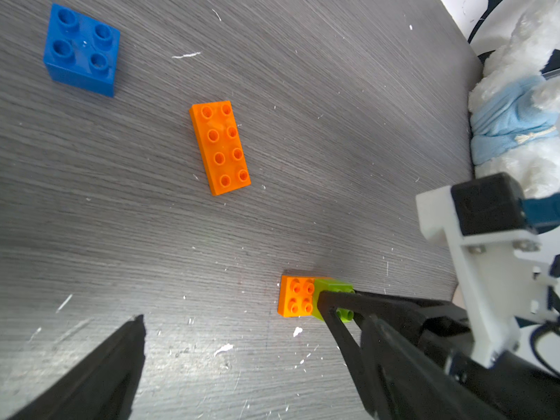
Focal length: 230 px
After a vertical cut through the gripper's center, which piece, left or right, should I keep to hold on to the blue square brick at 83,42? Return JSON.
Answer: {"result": "left"}
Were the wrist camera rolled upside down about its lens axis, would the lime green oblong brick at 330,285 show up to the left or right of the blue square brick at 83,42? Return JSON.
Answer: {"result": "left"}
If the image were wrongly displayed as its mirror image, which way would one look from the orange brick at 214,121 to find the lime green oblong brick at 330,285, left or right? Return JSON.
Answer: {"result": "left"}
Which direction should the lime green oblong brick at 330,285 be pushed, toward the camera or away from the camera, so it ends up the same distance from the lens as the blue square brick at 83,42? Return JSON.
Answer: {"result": "toward the camera"}
